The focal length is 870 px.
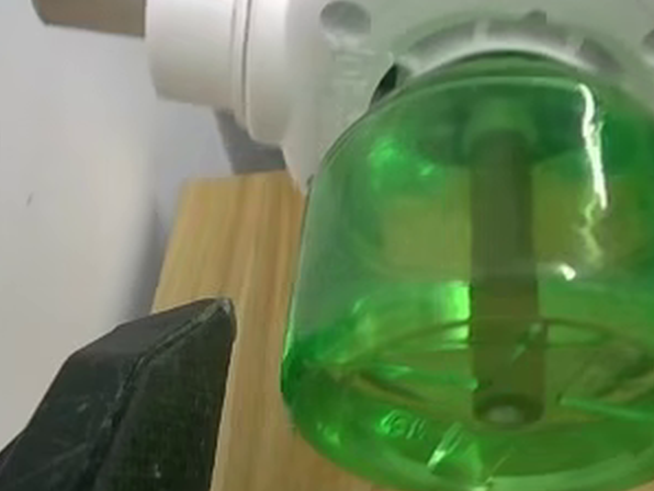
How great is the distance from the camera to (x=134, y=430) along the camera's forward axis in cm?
7.3

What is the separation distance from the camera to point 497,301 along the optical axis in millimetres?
82

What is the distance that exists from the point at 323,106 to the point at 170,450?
48 millimetres

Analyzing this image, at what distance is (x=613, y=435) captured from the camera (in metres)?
0.095

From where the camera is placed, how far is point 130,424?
0.238ft

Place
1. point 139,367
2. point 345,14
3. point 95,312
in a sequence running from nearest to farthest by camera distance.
point 139,367 < point 345,14 < point 95,312

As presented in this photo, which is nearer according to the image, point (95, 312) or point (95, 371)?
point (95, 371)

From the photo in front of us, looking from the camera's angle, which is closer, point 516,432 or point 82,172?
point 516,432

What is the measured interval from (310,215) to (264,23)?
25 millimetres

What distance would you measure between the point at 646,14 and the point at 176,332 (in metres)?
0.061

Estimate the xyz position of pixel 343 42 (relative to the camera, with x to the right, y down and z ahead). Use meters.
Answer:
(0.002, -0.024, 0.102)

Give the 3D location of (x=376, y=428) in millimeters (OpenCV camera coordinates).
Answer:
(6, 21, 97)

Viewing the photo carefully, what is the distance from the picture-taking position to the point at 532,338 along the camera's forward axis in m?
0.084

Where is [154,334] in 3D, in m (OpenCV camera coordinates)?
(-0.016, 0.009, 0.086)

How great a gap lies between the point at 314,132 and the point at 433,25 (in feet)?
0.074

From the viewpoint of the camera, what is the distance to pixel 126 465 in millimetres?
71

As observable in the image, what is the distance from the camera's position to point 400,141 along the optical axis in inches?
3.65

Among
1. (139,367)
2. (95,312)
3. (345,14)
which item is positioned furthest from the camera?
(95,312)

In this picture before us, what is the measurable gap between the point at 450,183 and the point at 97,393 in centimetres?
3.9

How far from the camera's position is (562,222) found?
8.4 cm

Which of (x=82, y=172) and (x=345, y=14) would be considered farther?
(x=82, y=172)

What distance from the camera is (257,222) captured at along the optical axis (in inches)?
21.97
